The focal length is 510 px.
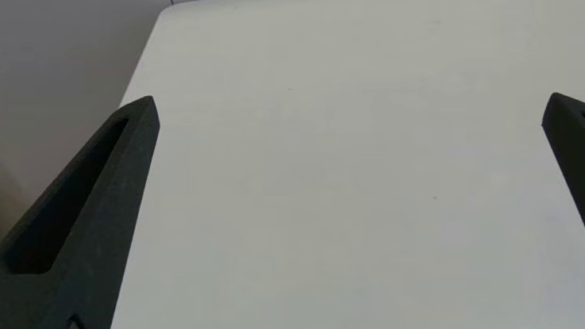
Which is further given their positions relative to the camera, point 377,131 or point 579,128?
point 377,131

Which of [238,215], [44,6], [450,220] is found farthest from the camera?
[44,6]

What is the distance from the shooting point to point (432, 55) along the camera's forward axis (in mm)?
545

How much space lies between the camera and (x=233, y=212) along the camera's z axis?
43.2 cm

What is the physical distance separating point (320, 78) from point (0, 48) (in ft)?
1.848

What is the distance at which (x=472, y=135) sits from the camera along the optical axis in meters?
0.448

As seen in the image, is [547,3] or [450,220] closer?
[450,220]

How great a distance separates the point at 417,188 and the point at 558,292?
0.425 feet

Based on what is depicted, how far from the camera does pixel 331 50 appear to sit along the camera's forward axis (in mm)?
584

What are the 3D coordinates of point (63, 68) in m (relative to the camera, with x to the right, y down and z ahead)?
(-0.371, -0.156, 0.840)

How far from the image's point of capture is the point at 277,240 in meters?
0.403

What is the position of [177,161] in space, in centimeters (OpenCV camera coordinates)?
(-10.8, -0.4, 49.0)

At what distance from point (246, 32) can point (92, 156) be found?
56.9 cm

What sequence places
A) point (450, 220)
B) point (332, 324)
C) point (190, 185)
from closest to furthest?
point (332, 324) → point (450, 220) → point (190, 185)

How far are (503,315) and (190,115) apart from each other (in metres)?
0.354

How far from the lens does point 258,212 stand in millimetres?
428

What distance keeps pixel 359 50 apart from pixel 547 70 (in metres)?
0.200

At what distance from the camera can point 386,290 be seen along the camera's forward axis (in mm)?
356

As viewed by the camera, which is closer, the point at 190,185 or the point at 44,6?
the point at 190,185

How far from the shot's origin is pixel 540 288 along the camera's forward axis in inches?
13.24

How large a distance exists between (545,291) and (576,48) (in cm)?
29.9

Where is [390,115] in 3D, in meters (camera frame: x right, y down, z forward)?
(0.094, -0.047, 0.486)

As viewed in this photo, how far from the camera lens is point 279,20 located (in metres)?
0.654
